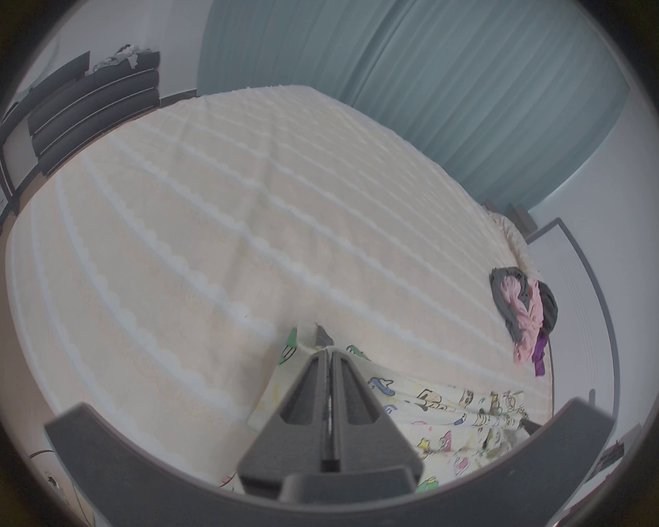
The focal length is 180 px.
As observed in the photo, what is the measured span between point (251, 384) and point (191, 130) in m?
0.452

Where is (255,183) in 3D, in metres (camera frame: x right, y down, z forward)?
(-0.109, -0.121, 0.245)

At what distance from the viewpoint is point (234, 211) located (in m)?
0.209

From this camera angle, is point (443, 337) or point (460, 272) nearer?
point (443, 337)

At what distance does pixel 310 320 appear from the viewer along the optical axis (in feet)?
0.602

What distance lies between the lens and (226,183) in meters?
0.225

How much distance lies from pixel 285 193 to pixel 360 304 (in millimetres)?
196

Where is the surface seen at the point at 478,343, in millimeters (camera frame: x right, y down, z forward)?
(309, 164, 277)

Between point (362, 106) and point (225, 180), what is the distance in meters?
1.319

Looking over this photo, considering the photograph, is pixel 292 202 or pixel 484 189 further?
pixel 484 189

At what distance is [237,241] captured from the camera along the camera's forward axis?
0.631 feet

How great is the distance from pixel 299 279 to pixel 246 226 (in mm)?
92

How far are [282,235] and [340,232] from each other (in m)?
0.089

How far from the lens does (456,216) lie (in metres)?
0.548

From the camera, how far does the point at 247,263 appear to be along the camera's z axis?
0.607ft

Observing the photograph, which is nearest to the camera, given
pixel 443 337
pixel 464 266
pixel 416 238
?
pixel 443 337

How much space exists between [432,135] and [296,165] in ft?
4.167

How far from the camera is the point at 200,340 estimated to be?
13.2 cm

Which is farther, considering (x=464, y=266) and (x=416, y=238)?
(x=464, y=266)

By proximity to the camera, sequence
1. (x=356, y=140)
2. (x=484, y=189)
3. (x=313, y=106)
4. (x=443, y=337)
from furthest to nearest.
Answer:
(x=484, y=189)
(x=313, y=106)
(x=356, y=140)
(x=443, y=337)

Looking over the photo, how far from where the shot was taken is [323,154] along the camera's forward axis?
0.369 metres

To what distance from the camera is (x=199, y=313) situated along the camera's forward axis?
0.467 feet

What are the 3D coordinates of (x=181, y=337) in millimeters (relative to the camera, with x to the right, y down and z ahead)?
(-132, 67, 125)
